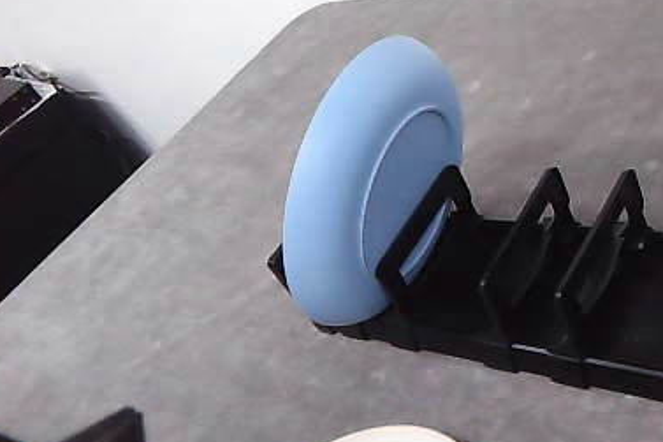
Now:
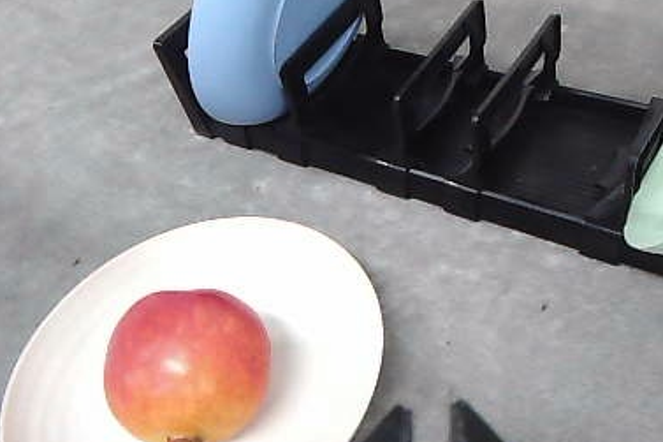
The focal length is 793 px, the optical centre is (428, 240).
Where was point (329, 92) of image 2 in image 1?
[429, 274]
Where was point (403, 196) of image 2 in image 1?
[511, 370]
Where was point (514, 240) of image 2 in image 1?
[628, 405]
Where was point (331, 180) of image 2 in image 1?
[443, 362]
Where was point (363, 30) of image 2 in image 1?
[454, 209]
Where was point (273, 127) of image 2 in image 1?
[380, 320]
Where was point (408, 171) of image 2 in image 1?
[511, 347]
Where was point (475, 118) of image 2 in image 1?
[558, 293]
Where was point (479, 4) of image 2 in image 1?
[553, 171]
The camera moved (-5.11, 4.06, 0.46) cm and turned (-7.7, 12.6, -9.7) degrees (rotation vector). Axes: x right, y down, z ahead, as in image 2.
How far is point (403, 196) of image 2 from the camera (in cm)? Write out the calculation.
In image 1: (511, 370)
Lens distortion: small
Corrected for the turn = (511, 370) rotated by (7.7, -12.6, 9.7) degrees = (323, 260)
Shift in x = 323 - 403 = -80 px
Pixels from centre = 323 - 428 = -105 px
Depth = (focal length * move right - pixels from centre * move ahead) / shift = (793 * (-5.11) - (-105) * 0.46) / (-80) = (-4052.23 - (-48.3)) / (-80) = -4003.93 / (-80) = 50.0 cm
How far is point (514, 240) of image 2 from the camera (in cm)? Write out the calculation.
In image 1: (628, 405)
Lens distortion: small
Corrected for the turn = (628, 405) rotated by (7.7, -12.6, 9.7) degrees = (428, 309)
Shift in x = 428 - 514 = -86 px
Pixels from centre = 428 - 428 = 0 px
Depth = (focal length * move right - pixels from centre * move ahead) / shift = (793 * (-5.11) - 0 * 0.46) / (-86) = (-4052.23 - 0) / (-86) = -4052.23 / (-86) = 47.1 cm
